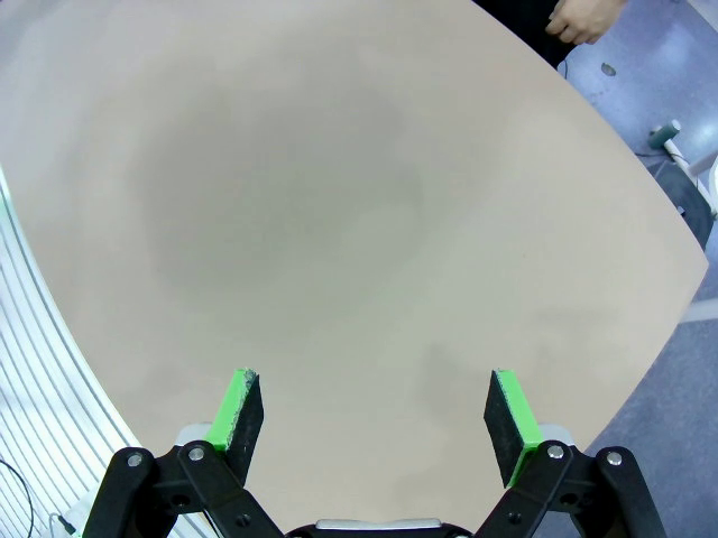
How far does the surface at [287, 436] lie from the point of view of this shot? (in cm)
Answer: 32.8
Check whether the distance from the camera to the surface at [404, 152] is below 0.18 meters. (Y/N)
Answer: N
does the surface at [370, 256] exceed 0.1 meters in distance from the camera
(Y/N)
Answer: Y
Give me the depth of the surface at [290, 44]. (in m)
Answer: 0.393
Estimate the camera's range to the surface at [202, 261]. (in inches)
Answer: 13.8
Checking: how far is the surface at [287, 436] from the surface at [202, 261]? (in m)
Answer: 0.174
